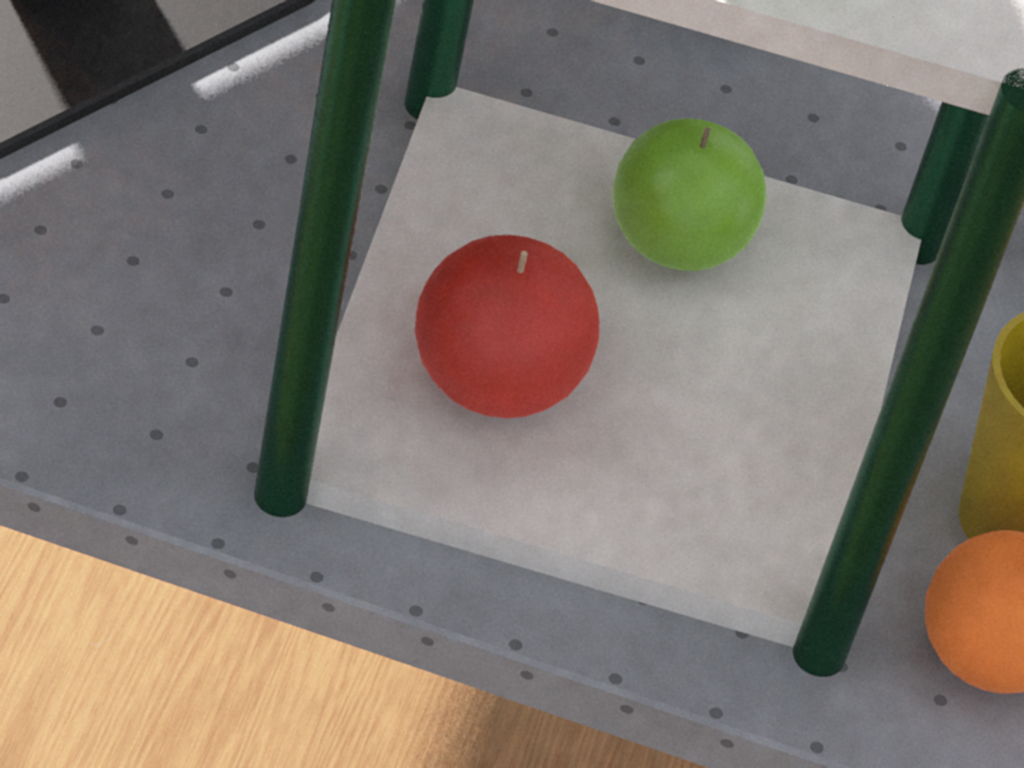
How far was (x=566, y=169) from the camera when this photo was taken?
1.532m

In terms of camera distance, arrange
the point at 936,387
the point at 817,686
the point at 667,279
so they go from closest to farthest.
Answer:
the point at 936,387, the point at 817,686, the point at 667,279

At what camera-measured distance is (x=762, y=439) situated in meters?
1.453

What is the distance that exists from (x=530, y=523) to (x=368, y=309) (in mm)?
122

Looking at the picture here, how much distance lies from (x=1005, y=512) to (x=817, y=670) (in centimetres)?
10.1

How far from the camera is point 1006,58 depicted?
46.13 inches

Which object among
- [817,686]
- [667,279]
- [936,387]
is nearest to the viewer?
[936,387]

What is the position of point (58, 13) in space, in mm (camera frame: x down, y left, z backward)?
(-160, 196, -1552)

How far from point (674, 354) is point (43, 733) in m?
0.828

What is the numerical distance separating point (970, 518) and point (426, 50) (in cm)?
30.6

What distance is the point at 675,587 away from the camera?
1399 millimetres

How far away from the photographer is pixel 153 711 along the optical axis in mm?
2212

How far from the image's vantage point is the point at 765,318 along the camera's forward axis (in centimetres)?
149.5

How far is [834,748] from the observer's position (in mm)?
1381

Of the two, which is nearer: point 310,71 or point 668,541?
point 668,541

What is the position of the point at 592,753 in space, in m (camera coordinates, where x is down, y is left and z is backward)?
(0.231, -0.050, -2.242)

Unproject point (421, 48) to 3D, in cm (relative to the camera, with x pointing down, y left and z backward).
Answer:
(-14.3, 3.9, -152.9)

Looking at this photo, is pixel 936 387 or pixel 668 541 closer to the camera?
pixel 936 387

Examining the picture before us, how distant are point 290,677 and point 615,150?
0.777 meters

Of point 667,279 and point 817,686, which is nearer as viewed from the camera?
point 817,686

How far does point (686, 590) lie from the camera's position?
4.590 feet

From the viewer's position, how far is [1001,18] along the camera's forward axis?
118.3 cm

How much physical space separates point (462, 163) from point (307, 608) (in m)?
0.227
